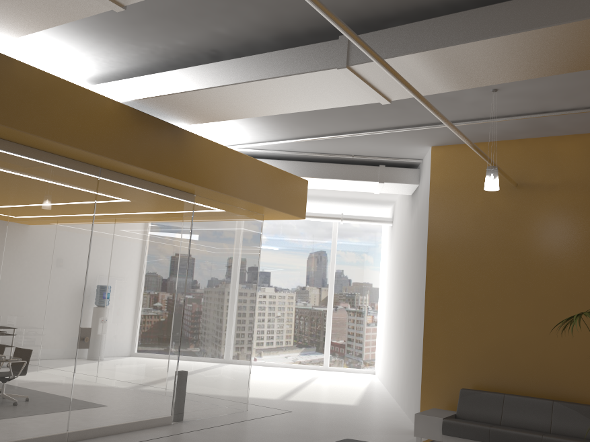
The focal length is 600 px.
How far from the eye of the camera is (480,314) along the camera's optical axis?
8.85m

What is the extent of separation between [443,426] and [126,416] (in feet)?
13.5

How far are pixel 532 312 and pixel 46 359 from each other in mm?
6420

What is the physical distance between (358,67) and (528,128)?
3944mm

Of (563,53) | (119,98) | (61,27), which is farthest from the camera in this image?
(119,98)

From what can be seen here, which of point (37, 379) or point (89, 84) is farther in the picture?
point (89, 84)

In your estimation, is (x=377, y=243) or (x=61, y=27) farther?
(x=377, y=243)

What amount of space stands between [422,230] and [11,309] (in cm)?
639

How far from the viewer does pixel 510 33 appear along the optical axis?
4791 mm

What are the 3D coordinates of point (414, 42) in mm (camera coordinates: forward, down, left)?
(5245, -1577, -1058)

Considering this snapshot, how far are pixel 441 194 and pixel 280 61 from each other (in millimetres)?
4406

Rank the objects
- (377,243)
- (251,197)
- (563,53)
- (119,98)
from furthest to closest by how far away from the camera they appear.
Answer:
(377,243) → (251,197) → (119,98) → (563,53)

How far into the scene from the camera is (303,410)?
10204 millimetres

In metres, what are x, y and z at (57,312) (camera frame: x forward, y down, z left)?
(6.93, 1.05, 2.72)

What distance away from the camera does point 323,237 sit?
17.7 meters

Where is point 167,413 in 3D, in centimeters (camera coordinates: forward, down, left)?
(835, 268, 177)

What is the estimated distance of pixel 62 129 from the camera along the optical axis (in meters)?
6.44

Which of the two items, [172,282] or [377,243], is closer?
[172,282]

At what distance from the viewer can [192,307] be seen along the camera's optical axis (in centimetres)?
877

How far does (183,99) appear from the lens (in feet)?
22.8

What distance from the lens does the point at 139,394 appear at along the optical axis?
7.92 metres

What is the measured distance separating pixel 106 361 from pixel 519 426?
5.42m

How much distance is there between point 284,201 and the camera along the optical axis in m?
9.95
